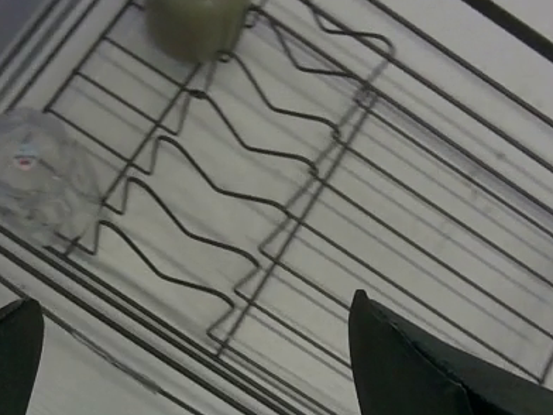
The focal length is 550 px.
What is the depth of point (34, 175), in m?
0.265
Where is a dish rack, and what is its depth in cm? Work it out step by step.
Position in the image: (298, 172)
Edges: (160, 395), (420, 28)
Apparent size = √((420 - 160)² + (395 - 28)²) = 450 px
True size ≈ 32.2 cm
Distance from the camera = focal length · true size / apparent size = 550 · 32.2 / 450 = 39.4 cm
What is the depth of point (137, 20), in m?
0.378
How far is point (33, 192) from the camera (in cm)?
26.6
